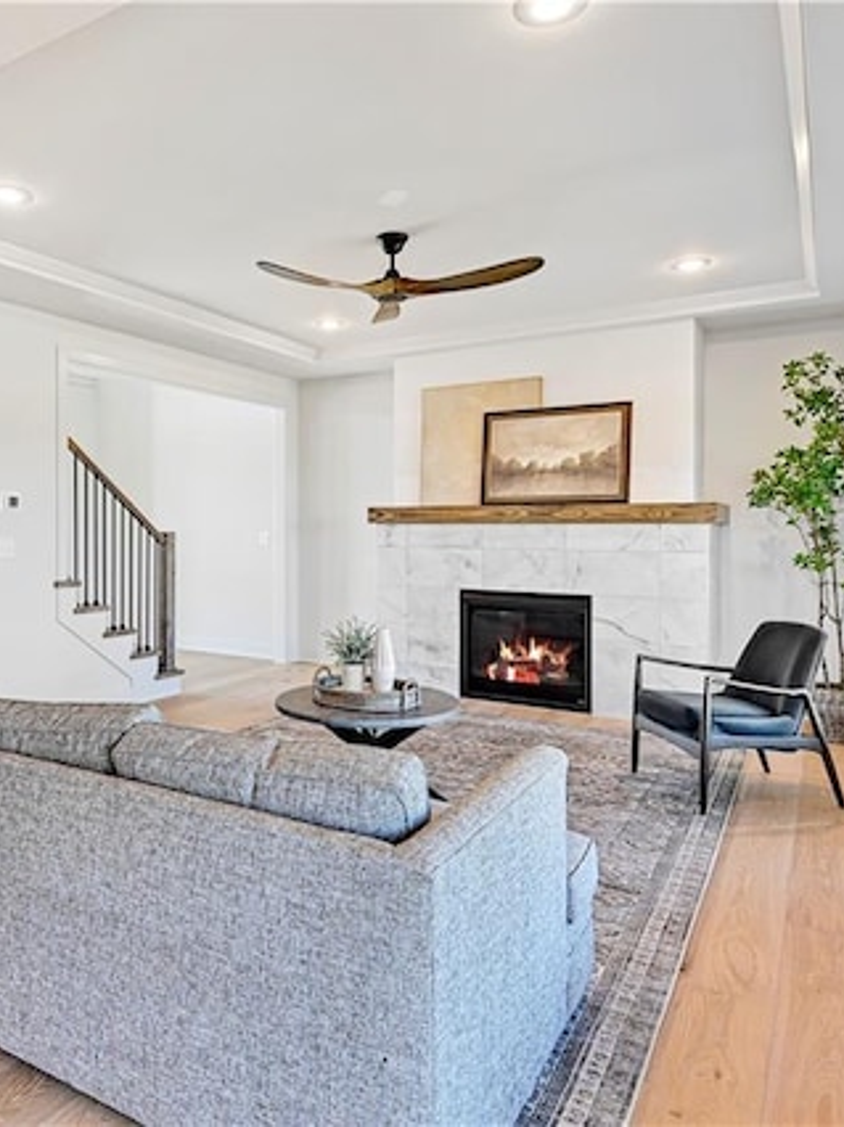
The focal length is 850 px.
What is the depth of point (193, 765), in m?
1.773
